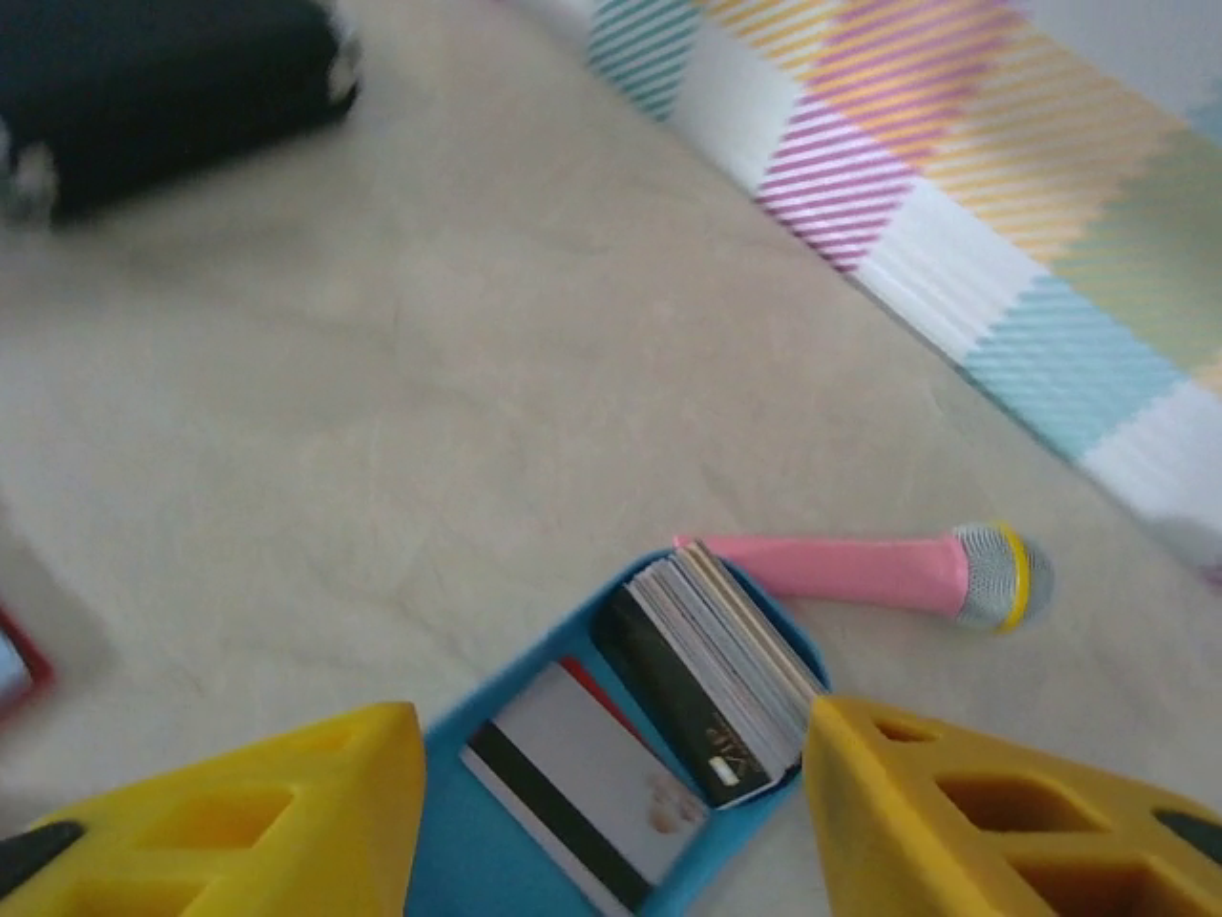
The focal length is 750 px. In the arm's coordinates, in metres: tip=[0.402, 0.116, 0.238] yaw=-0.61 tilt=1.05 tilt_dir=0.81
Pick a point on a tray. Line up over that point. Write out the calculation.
Tray: at (501, 679)
Going straight down, the gripper lands at: (467, 878)
Error right in the image ≈ 0.004 m
Error up in the image ≈ 0.065 m
Image right, in the arm's axes = (cos(yaw), sin(yaw)) = (cos(-0.61), sin(-0.61)) = (0.820, -0.573)
Image up, in the arm's axes = (-sin(yaw), cos(yaw)) = (0.573, 0.820)
Move = error right × image right + error up × image up = 0.004 × (0.820, -0.573) + 0.065 × (0.573, 0.820) = (0.041, 0.051) m
Goal = tip + move = (0.402, 0.116) + (0.041, 0.051) = (0.443, 0.167) m
Distance to move = √(0.041² + 0.051²) = 0.065 m
Lined up before the move (within 0.02 m)? 0.065 ≥ 0.02, so no
